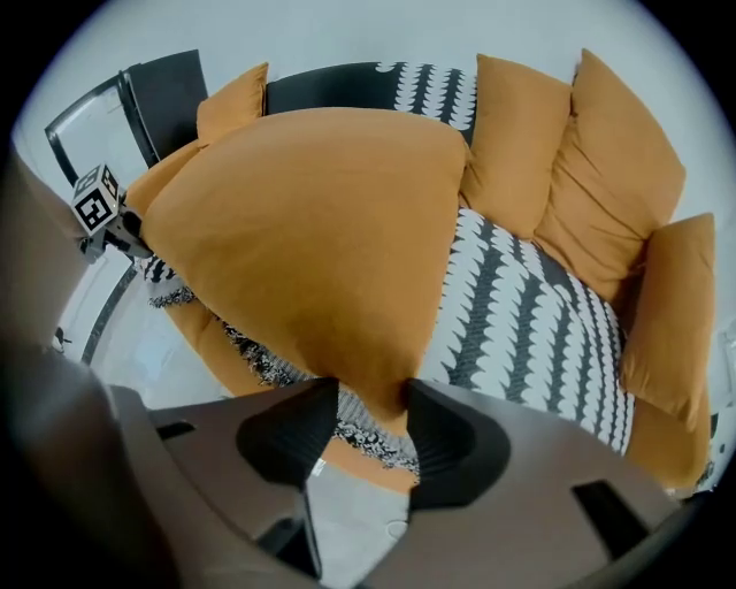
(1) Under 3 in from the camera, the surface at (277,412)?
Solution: Yes
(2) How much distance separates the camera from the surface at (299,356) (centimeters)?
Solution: Approx. 11.3 cm
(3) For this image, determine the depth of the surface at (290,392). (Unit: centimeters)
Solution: Approx. 6.2 cm
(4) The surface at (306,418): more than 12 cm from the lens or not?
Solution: No
